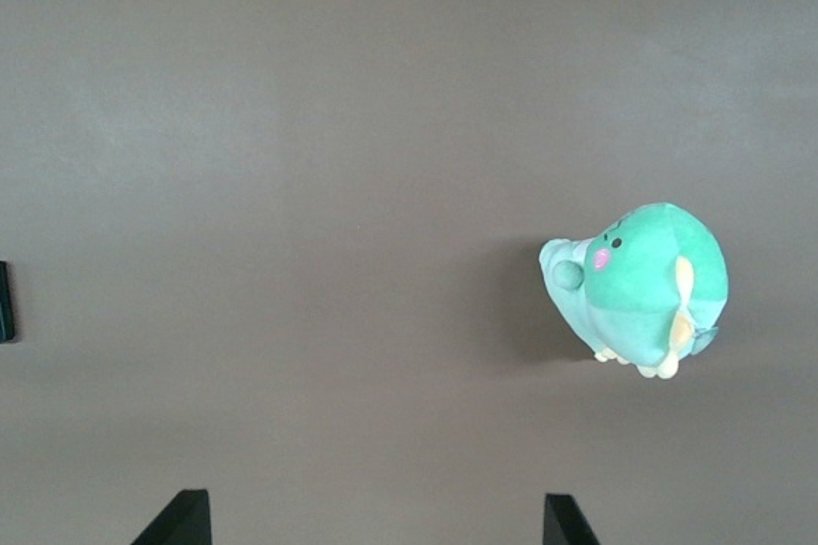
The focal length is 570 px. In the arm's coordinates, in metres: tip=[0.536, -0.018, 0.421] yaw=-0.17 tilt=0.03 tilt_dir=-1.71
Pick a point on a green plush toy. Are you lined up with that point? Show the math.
Green plush toy: pixel (639, 290)
Where the gripper would land: (405, 298)
Error right in the picture: about 0.173 m
Error up in the picture: about 0.028 m
Picture right, in the arm's axes = (cos(yaw), sin(yaw)) = (cos(-0.17), sin(-0.17)) = (0.986, -0.169)
Picture up, in the arm's axes = (-sin(yaw), cos(yaw)) = (0.169, 0.986)
Move = error right * picture right + error up * picture up = 0.173 * (0.986, -0.169) + 0.028 * (0.169, 0.986) = (0.175, -0.002) m
New position = tip + move = (0.536, -0.018) + (0.175, -0.002) = (0.711, -0.020) m
Length of the move = sqrt(0.175^2 + (-0.002)^2) = 0.175 m
Lined up (within 0.02 m)? 0.175 >= 0.02, so no
